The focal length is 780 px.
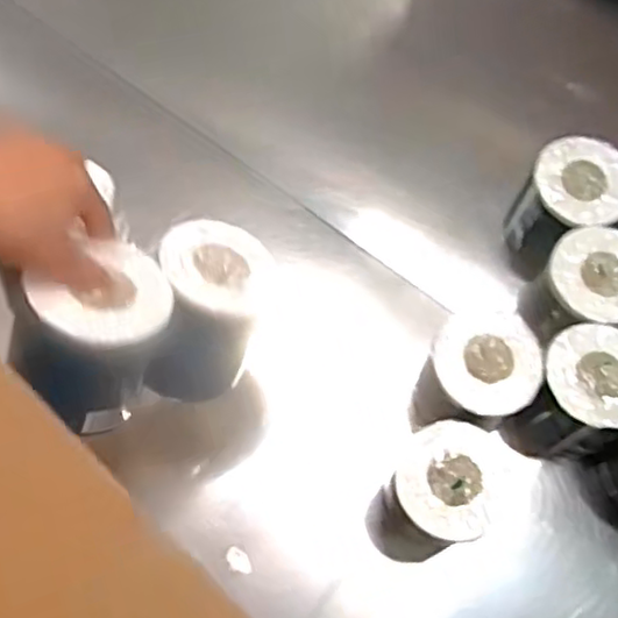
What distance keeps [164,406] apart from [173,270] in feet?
0.826

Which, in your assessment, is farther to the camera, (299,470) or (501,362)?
(299,470)

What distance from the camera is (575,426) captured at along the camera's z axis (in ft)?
2.225

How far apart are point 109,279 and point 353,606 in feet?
1.457

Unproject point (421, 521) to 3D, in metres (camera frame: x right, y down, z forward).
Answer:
(0.088, 0.166, 0.606)

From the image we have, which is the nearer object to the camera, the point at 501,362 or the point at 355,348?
the point at 501,362

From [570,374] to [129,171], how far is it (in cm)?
50.7

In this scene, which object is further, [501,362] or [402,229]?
[402,229]

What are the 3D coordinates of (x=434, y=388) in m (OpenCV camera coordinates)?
(0.106, 0.067, 0.657)

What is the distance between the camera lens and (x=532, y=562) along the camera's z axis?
0.746 meters

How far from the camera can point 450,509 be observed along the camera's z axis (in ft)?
2.008

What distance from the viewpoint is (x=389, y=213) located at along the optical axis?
822mm

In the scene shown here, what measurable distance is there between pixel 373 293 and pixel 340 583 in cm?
29.7

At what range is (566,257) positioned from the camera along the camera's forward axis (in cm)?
68.1

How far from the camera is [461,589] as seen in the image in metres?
0.758

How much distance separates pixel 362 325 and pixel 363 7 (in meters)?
0.413

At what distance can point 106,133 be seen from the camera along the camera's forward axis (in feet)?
2.856

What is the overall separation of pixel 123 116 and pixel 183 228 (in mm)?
357

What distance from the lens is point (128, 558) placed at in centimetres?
38.6

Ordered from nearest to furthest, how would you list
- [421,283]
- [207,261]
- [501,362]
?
[207,261] < [501,362] < [421,283]

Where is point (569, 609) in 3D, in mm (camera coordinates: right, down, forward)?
(241, 277, 719)

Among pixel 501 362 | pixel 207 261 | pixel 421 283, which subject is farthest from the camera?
pixel 421 283

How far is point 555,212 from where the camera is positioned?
2.325 ft
